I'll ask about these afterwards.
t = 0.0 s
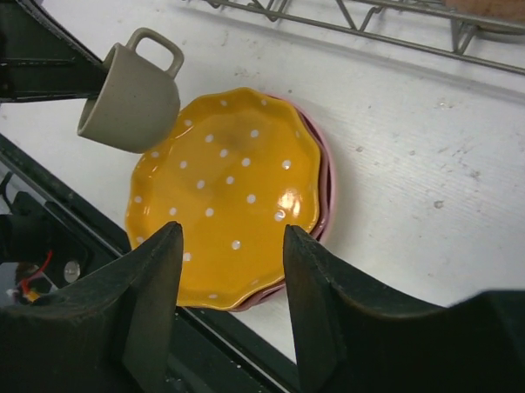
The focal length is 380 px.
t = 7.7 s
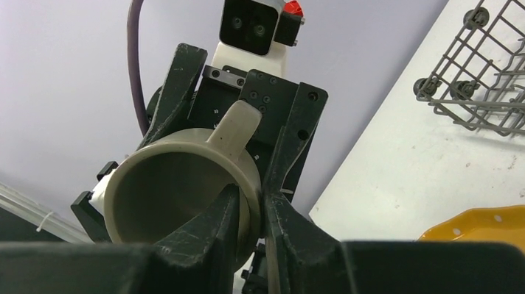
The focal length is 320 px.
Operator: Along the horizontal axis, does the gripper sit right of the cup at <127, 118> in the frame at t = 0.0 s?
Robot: yep
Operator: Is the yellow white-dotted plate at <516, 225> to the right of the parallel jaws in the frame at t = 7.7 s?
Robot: yep
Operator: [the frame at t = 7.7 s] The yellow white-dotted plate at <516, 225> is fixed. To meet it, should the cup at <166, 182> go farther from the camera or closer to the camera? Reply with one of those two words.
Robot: farther
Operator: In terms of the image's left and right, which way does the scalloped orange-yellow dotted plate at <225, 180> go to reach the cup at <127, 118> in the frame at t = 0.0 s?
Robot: left
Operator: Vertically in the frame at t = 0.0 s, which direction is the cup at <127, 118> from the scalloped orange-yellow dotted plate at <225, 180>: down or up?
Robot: up
